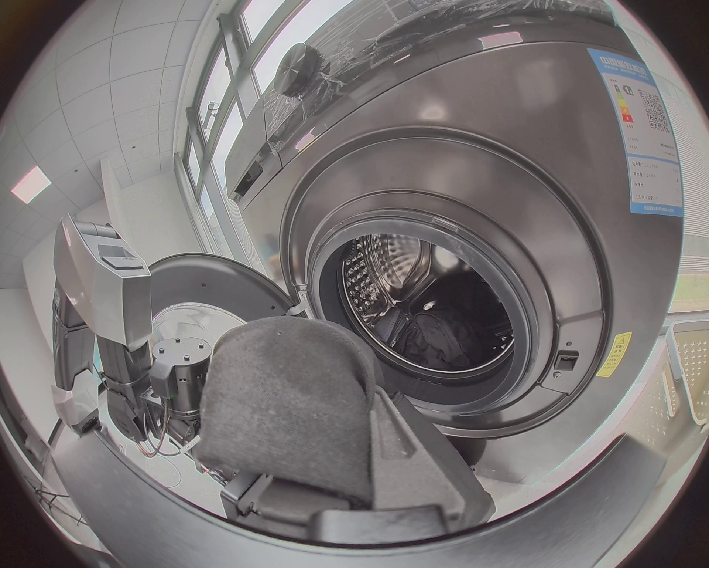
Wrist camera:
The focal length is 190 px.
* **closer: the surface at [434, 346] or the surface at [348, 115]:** surface at [348, 115]
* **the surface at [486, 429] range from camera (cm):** 21.7
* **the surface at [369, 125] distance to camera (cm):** 13.0
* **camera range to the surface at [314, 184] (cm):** 20.2
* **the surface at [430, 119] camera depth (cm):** 10.3
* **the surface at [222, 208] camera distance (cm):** 204.6
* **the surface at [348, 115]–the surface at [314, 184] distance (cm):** 8.7
